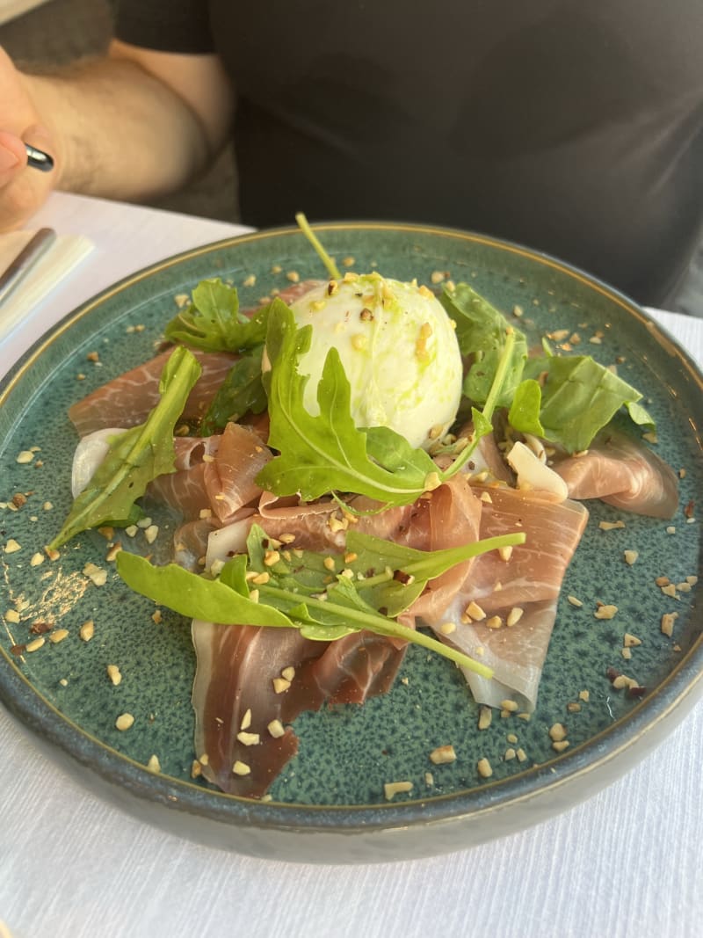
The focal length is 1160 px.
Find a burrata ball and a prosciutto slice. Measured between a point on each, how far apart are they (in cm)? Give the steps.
Burrata ball: at (384, 353), depth ≈ 41.4 cm
Prosciutto slice: at (510, 592), depth ≈ 38.1 cm
Difference in the image plane ≈ 9.1 cm
Depth difference = 41.4 − 38.1 = 3.3 cm
Distance = √(difference in the image plane² + depth difference²) = √(9.1² + 3.3²) = 9.7 cm
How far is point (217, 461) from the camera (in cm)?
40.5
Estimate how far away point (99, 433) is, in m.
0.424
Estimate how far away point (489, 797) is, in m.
0.319
